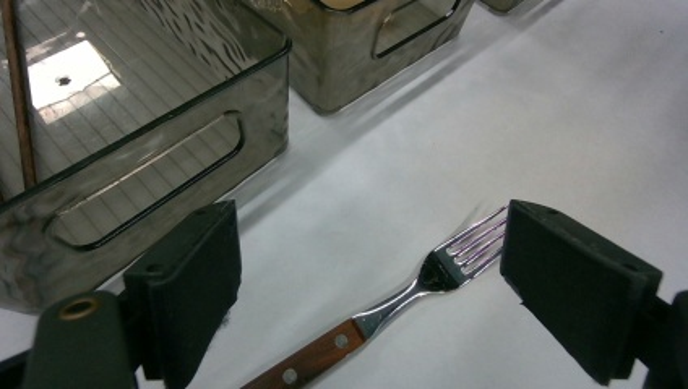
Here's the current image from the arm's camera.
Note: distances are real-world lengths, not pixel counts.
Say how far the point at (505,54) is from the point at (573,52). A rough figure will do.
roughly 6cm
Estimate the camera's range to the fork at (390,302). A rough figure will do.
roughly 18cm
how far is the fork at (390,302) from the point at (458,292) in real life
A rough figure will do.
roughly 4cm
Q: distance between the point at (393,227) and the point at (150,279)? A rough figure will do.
roughly 15cm
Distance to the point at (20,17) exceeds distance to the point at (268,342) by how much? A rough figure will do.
roughly 7cm
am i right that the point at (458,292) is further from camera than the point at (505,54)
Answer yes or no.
no
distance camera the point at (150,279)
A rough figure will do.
roughly 6cm
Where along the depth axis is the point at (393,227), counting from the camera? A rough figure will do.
roughly 20cm
